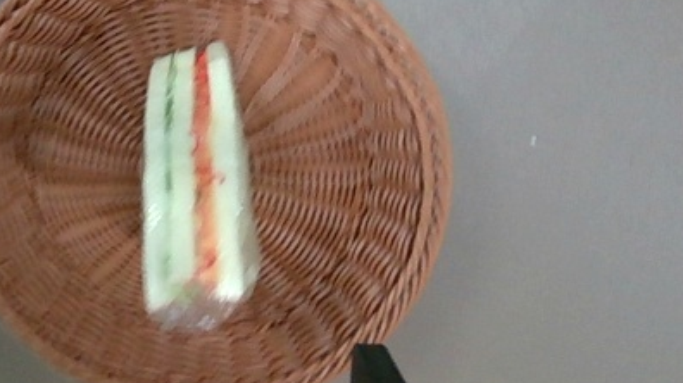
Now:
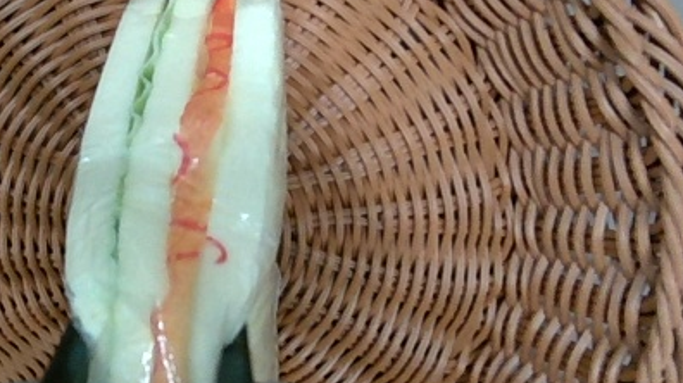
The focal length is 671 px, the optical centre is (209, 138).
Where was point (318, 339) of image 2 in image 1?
[274, 221]
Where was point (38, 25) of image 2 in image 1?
[100, 76]
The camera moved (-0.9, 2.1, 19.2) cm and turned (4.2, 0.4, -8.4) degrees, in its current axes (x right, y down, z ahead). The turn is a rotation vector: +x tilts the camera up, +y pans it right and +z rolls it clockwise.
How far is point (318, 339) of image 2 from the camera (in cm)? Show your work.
In image 1: (274, 221)
Lens distortion: small
Without the rotation = (274, 221) rotated by (-4.2, -0.4, 8.4) degrees = (253, 280)
Parallax in x = 253 - 318 = -65 px
Pixels from centre = 253 - 209 = 44 px
Depth = (focal length * move right - pixels from centre * move ahead) / parallax = (671 * (-0.9) - 44 * 19.2) / (-65) = (-603.9 - 844.8) / (-65) = -1448.7 / (-65) = 22.3 cm
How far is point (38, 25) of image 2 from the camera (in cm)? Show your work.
In image 1: (100, 76)
Lens distortion: small
Without the rotation = (100, 76) rotated by (-4.2, -0.4, 8.4) degrees = (102, 110)
Parallax in y = 110 - 25 = 85 px
Pixels from centre = 110 - 138 = -28 px
Depth = (focal length * move down - pixels from centre * move ahead) / parallax = (671 * 2.1 - (-28) * 19.2) / 85 = (1409.1 - (-537.6)) / 85 = 1946.7 / 85 = 22.9 cm
